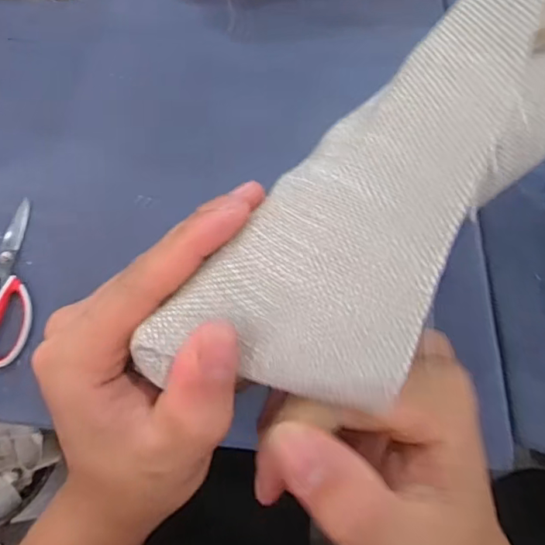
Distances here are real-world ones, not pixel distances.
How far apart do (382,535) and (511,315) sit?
1.558ft

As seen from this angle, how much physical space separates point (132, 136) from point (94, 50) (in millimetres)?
152

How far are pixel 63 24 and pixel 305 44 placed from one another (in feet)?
1.236

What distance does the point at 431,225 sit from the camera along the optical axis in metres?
0.177

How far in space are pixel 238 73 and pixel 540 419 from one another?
543mm

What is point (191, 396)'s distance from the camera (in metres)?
0.187

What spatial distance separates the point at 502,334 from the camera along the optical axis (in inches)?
23.62

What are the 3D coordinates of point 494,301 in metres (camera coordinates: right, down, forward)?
(0.243, 0.021, 0.610)

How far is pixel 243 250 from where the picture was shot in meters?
0.199

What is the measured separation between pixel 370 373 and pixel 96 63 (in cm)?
68.2

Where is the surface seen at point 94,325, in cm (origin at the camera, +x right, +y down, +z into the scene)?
(-6.9, 1.8, 20.2)

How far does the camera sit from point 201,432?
7.51 inches

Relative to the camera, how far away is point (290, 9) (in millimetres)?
711

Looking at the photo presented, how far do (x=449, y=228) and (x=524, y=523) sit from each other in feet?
1.986

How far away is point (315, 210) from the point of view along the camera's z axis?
0.619 feet

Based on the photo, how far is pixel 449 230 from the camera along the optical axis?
17.5 centimetres

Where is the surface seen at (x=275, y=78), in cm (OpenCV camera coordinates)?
(0.3, -27.9, 68.7)

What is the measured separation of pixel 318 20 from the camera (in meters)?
0.688
